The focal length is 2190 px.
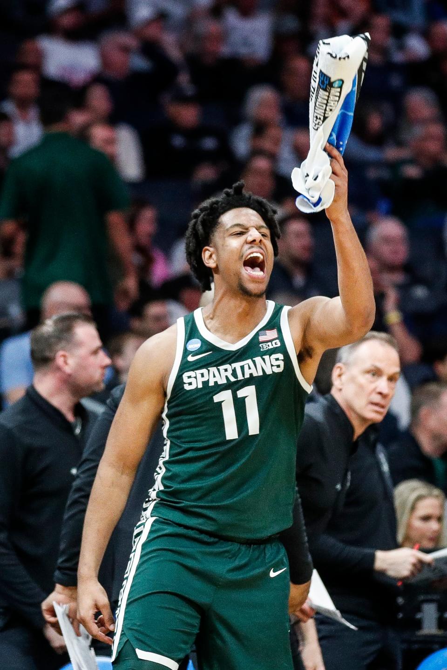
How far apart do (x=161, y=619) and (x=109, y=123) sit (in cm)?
1323

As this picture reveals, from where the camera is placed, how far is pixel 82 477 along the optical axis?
7.89m

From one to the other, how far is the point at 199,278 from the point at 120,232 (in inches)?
293

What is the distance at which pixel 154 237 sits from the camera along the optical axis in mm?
18234

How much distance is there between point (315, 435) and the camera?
8.66 meters

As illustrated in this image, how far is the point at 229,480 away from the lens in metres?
6.54

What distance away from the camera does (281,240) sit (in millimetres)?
17016

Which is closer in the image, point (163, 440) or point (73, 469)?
point (163, 440)

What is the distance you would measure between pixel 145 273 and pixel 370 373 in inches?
305

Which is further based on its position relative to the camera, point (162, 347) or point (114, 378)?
point (114, 378)

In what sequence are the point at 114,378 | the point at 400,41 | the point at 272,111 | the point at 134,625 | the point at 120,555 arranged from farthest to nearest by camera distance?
1. the point at 400,41
2. the point at 272,111
3. the point at 114,378
4. the point at 120,555
5. the point at 134,625

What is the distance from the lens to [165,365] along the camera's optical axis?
6.77 m

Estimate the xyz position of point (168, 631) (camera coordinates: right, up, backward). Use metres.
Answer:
(-0.16, -0.85, -6.26)

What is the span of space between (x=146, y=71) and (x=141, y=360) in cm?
1434

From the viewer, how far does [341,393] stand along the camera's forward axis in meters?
9.41

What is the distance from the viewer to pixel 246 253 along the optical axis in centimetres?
676

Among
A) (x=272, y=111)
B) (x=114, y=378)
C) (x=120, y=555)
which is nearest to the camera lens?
(x=120, y=555)

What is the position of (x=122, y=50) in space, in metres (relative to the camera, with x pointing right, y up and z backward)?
(-0.94, 2.64, -20.30)

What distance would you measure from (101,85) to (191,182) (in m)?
1.19

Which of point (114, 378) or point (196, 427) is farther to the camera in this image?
point (114, 378)

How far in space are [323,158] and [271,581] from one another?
1.35 meters

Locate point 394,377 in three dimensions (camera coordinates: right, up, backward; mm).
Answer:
(739, -182, -9437)

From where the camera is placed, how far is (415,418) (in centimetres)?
1333
